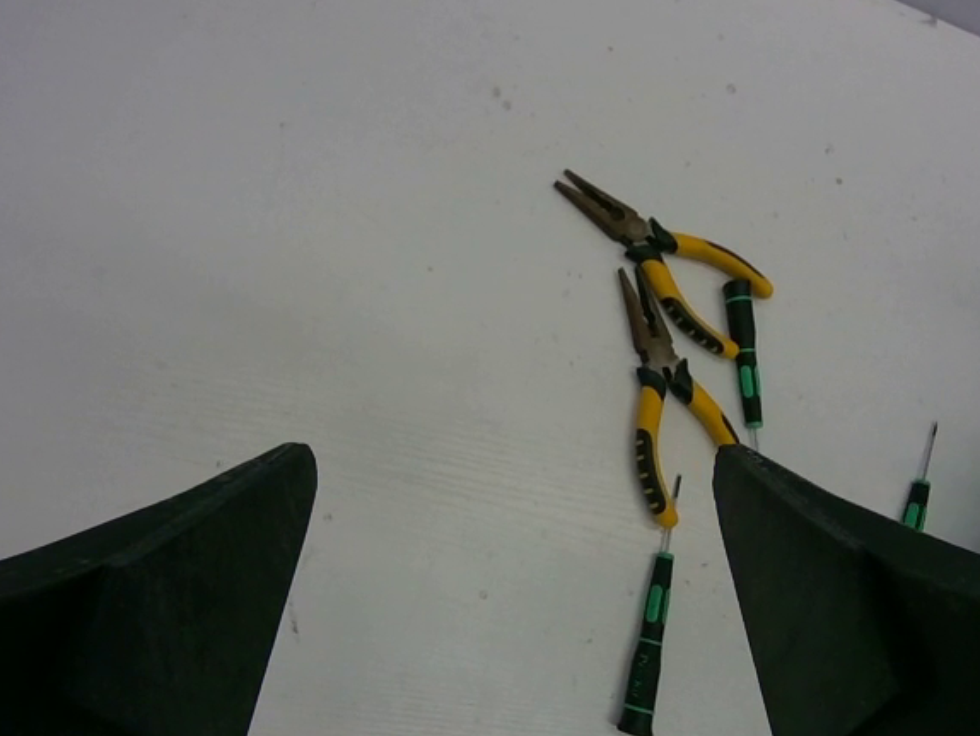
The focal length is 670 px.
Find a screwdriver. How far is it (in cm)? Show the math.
Location: (639, 707)
Edge pixels: (634, 735), (656, 555)
Span in pixels = √((656 − 634)² + (735 − 555)²) = 181 px
Actual span ≈ 9.5 cm
Distance from the camera = focal length × actual span ÷ span in pixels = 670 × 9.5 ÷ 181 = 35.2 cm
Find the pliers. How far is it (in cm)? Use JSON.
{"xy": [646, 239], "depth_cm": 43.0}
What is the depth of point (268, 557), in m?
0.125
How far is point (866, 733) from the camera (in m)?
0.082
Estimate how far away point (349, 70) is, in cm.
41.4
